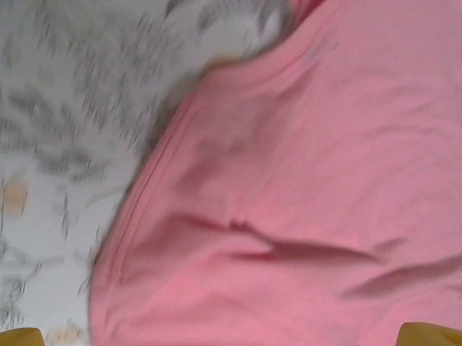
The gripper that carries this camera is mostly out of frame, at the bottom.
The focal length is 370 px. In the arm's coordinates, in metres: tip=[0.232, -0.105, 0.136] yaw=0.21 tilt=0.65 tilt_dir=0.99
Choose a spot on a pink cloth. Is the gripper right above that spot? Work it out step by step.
Pink cloth: pixel (320, 201)
Where the gripper would land: (111, 269)
Gap right in the picture ≈ 0.152 m
Gap up in the picture ≈ 0.035 m
Picture right, in the arm's axes = (cos(yaw), sin(yaw)) = (cos(0.21), sin(0.21)) = (0.978, 0.208)
Picture up, in the arm's axes = (-sin(yaw), cos(yaw)) = (-0.208, 0.978)
Move = gap right * picture right + gap up * picture up = 0.152 * (0.978, 0.208) + 0.035 * (-0.208, 0.978) = (0.141, 0.066) m
New position = tip + move = (0.232, -0.105) + (0.141, 0.066) = (0.373, -0.039) m
Distance to move = sqrt(0.141^2 + 0.066^2) = 0.156 m
Lined up (within 0.02 m)? 0.156 >= 0.02, so no
